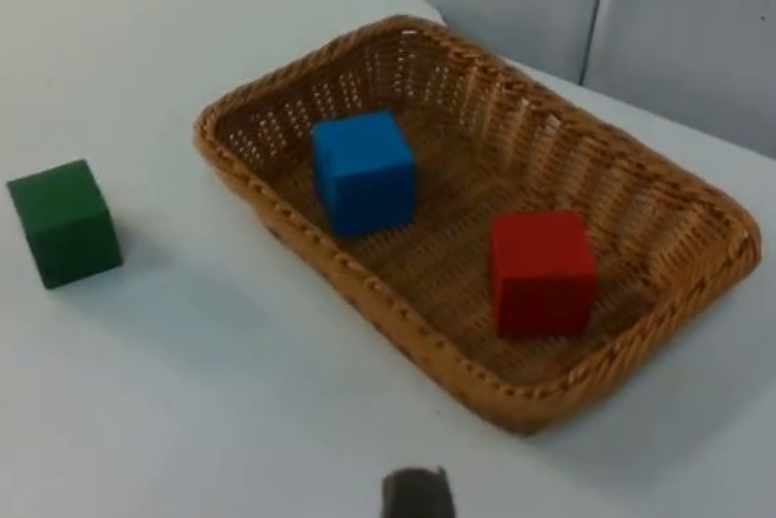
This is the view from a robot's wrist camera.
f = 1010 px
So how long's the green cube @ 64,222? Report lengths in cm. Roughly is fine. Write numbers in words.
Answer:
seven centimetres
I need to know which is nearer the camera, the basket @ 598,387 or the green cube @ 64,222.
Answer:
the basket
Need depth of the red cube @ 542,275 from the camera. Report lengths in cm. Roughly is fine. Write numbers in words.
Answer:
fifty-two centimetres
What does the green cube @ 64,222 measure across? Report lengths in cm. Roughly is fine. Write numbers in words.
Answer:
five centimetres
